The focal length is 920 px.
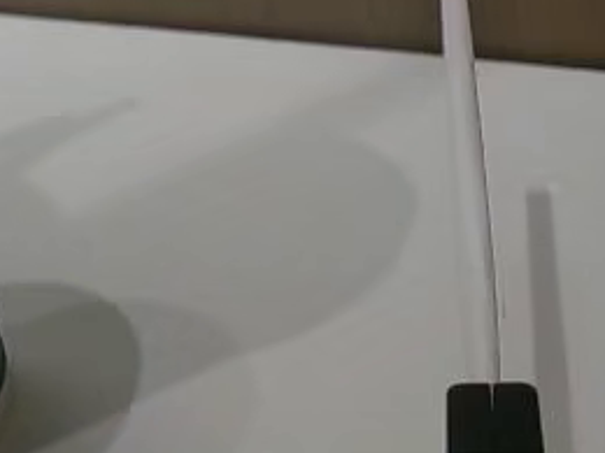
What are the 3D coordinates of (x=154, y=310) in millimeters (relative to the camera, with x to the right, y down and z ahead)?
(-43, 25, 285)

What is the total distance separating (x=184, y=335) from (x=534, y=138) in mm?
138

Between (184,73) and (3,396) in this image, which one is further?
(184,73)

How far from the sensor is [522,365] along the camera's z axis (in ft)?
0.811

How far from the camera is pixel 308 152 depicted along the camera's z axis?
1.090 feet

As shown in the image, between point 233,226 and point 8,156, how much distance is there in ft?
0.334

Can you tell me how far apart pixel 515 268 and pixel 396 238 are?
0.040m

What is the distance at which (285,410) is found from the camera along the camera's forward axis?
249mm

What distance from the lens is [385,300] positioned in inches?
10.78

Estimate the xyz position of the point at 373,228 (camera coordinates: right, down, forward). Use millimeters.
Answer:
(23, 1, 298)

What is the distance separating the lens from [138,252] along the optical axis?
0.307 metres

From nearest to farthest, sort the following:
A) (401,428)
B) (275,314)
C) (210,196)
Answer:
(401,428)
(275,314)
(210,196)

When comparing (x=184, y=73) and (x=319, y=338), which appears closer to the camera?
(x=319, y=338)

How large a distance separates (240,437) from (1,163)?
0.538ft

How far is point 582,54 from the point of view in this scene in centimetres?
33.4

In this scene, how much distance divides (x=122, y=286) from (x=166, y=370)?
0.040 meters

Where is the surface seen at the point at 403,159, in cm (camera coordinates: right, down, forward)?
(3.6, -2.4, 32.2)

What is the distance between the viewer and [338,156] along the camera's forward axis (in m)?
0.328

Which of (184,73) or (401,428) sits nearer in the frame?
(401,428)

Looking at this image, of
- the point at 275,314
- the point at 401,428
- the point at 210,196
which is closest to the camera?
the point at 401,428

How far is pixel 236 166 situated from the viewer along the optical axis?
0.333 metres

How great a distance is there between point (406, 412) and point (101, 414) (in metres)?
0.083

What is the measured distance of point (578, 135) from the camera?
31.5 cm
